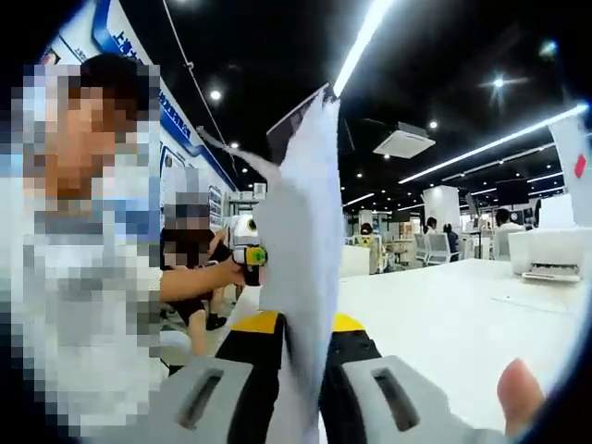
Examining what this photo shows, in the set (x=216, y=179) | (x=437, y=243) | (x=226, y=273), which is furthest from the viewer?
(x=216, y=179)

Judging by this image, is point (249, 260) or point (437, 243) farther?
point (437, 243)

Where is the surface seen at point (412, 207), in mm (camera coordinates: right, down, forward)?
(3252, -491, 4821)

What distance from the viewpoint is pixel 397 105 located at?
2.33 metres

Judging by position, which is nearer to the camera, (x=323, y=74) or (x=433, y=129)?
(x=323, y=74)

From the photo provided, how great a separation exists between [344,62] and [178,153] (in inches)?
89.01

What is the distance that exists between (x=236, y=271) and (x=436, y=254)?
128.85 inches

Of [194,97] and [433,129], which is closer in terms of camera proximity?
[194,97]

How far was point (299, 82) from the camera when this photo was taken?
6.896 feet

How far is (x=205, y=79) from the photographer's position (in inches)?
71.43

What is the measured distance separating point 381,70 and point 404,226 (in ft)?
13.29

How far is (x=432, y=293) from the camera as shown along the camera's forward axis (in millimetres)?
395

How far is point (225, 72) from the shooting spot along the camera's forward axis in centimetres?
178.8

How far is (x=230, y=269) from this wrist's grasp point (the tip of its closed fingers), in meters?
0.30

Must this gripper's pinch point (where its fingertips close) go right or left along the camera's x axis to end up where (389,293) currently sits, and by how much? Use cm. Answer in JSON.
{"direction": "right", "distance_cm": 23.5}

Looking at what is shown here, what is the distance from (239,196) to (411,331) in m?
5.19

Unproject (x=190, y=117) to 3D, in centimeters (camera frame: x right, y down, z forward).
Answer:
(-162.1, -163.6, 228.9)

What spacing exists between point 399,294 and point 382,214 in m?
4.85

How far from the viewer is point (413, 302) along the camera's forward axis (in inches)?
14.18

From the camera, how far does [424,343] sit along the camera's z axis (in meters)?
0.19

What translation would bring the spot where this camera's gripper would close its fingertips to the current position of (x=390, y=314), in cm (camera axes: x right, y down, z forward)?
(17.3, 12.0, 19.5)

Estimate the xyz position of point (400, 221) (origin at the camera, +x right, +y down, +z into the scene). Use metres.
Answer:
(2.806, -0.093, 4.745)

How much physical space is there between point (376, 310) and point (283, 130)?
1.03 m

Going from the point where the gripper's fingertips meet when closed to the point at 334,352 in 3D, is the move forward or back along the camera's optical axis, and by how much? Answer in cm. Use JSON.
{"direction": "back", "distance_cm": 6.1}

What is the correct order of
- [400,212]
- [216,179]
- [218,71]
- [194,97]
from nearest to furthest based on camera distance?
[218,71] < [194,97] < [216,179] < [400,212]

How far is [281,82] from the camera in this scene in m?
2.10

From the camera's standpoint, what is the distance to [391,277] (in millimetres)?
639
